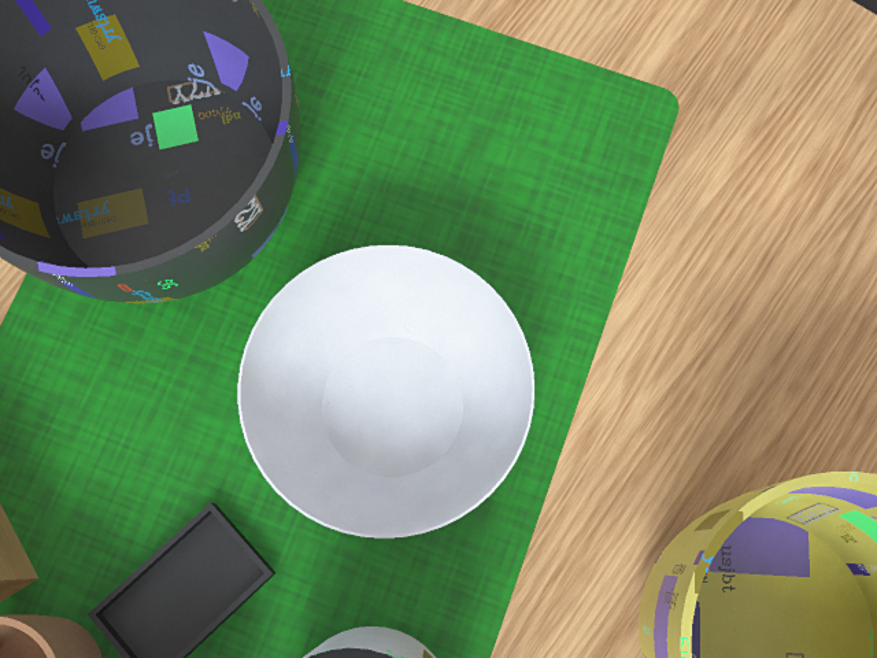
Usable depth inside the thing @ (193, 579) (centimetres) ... 0.8
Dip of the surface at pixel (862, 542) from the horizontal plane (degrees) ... 83
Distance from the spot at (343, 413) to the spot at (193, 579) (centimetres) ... 9.9
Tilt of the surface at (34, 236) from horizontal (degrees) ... 72
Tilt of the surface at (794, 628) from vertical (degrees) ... 90
